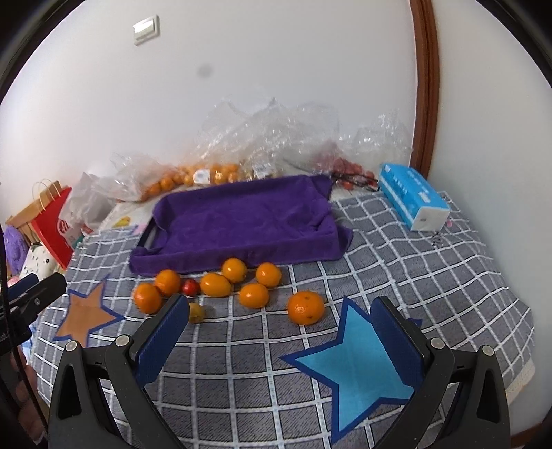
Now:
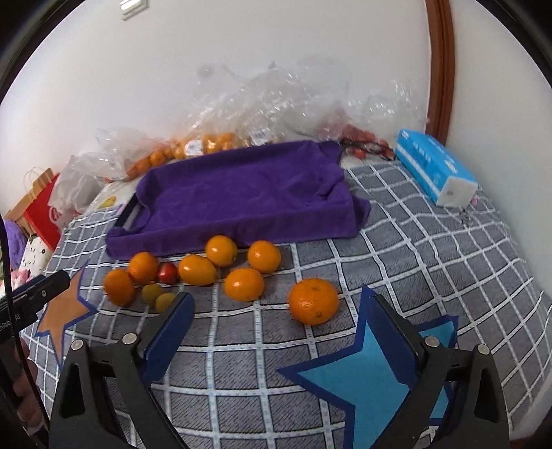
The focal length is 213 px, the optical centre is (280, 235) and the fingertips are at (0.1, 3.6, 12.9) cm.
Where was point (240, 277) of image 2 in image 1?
[250, 290]
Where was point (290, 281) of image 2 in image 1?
[288, 293]
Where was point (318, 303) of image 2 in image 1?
[309, 308]
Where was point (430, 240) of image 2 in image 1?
[401, 261]
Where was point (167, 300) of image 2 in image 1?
[192, 309]
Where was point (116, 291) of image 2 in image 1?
[147, 301]
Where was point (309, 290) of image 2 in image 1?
[303, 299]
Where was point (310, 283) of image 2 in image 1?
[303, 293]
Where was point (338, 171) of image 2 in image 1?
[327, 206]
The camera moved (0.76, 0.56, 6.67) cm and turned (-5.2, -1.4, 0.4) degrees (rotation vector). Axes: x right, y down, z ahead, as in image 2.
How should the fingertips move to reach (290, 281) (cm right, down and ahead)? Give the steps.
Same point in image 1: (288, 293)
Lens distortion: small
Corrected for the turn = (288, 293) rotated by (5.2, 1.4, -0.4) degrees = (293, 273)
Shift in y = 273 - 281 = -8 px, too small to triangulate
Depth by eye ≈ 20.2 cm
Right of the camera = (x - centre x) · depth / focal length = (290 - 280) · 20.2 / 213 = 0.9 cm
Down from the camera = (y - centre y) · depth / focal length = (281 - 235) · 20.2 / 213 = 4.4 cm
Offset = (right, down, depth) - fingertips = (0.9, 4.4, 20.2) - (0.1, 3.6, 12.9) = (0.8, 0.8, 7.3) cm
Would the fingertips close on that exact spot? no
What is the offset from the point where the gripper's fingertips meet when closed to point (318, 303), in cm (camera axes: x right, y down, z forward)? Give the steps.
Same point in image 1: (309, 308)
Lens distortion: too large to triangulate
Depth by eye ≈ 15.8 cm
Right of the camera ≈ 3.0 cm
Down from the camera ≈ 5.3 cm
Offset = (right, down, depth) - fingertips = (3.0, 5.3, 15.8) - (0.1, 3.6, 12.9) = (2.9, 1.7, 2.9) cm
Would the fingertips close on that exact spot? no
